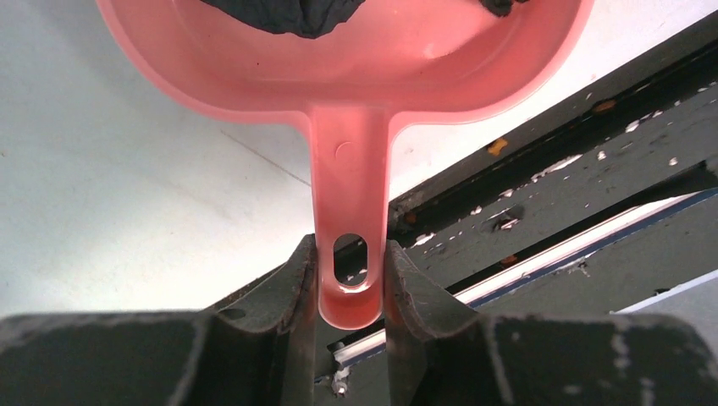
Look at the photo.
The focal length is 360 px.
Of the pair the spot at (159, 38) and the pink dustpan at (356, 76), the one farther out is the pink dustpan at (356, 76).
The camera depth at the spot at (580, 143) is 17 centimeters.
The direct distance between the black metal rail at (551, 204) and the spot at (589, 274) works out to 6 centimeters.
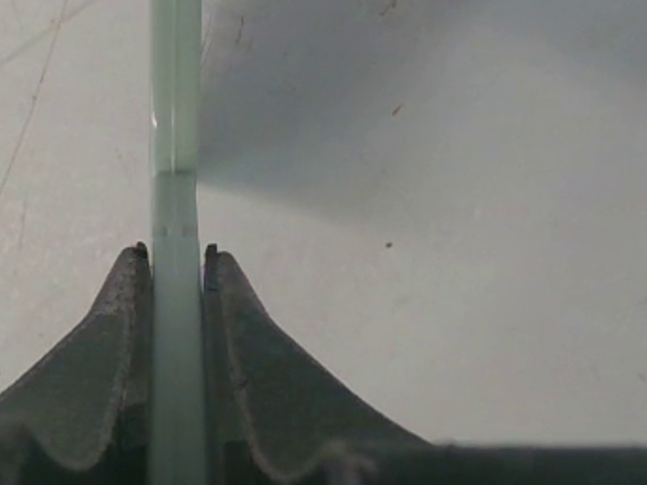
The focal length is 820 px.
Of the pair the spot at (321, 434) and the spot at (272, 27), the one farther out is the spot at (272, 27).
The camera depth at the spot at (512, 36) is 26 centimeters.
The direct distance between the spot at (272, 259) and the spot at (368, 425) works out to 20 centimeters.
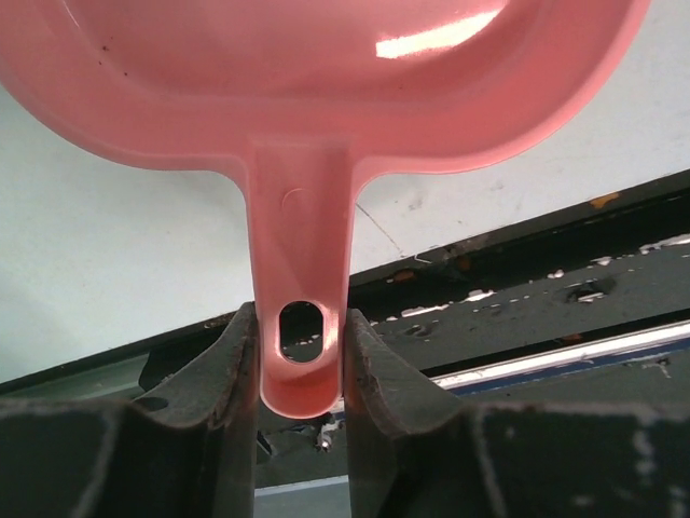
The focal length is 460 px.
Of the pair the pink plastic dustpan at (297, 65) and the spot at (214, 187), the one farther out is the spot at (214, 187).
The camera depth at the spot at (637, 250) is 18 centimeters.
The direct distance between the pink plastic dustpan at (297, 65) and the spot at (214, 187) works out to 6 centimeters.
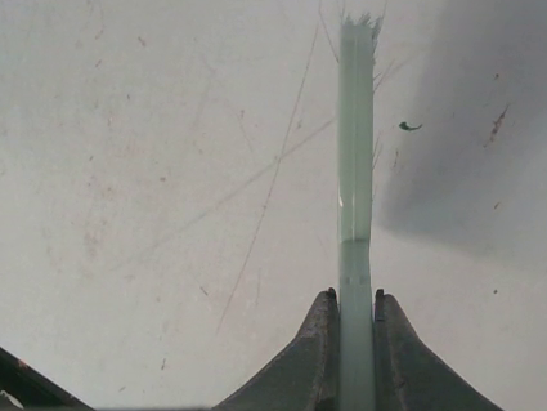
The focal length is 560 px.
Of the pair the spot at (300, 248) and the spot at (107, 371), the one farther out is the spot at (107, 371).
The camera depth at the spot at (416, 220) is 29 centimeters.
The direct distance between the spot at (53, 129) and the spot at (300, 248) works out to 20 centimeters.
